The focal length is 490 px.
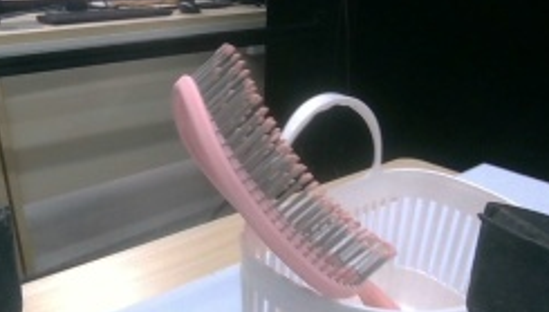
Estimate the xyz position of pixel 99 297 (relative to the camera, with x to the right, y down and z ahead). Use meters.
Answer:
(-0.139, 0.113, 0.367)

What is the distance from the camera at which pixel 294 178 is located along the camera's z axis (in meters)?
0.180

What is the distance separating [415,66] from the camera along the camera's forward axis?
4.903 feet

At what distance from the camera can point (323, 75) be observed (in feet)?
4.937

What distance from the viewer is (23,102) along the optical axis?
1271mm

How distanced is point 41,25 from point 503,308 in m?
1.494

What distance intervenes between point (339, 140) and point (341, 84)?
0.570 ft

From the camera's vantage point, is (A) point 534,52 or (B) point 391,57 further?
(B) point 391,57

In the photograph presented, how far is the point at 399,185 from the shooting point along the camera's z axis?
0.325 m

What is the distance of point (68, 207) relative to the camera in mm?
1598

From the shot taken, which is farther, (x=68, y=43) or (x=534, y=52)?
(x=534, y=52)

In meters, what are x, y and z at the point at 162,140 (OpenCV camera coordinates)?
(-0.385, -0.054, 1.641)

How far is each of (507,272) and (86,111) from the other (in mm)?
1466

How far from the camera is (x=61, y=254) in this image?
1556 millimetres

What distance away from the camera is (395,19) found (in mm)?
1529

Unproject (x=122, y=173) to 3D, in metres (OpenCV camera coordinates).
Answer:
(-0.506, 0.058, 1.563)

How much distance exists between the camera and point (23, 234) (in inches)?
54.20

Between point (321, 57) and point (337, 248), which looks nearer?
point (337, 248)

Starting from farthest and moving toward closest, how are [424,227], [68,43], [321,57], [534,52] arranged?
1. [321,57]
2. [534,52]
3. [68,43]
4. [424,227]

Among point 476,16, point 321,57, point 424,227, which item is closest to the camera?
point 424,227

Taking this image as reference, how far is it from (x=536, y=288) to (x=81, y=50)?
3.332ft

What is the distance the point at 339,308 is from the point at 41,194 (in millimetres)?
1395

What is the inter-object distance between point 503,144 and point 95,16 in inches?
45.82
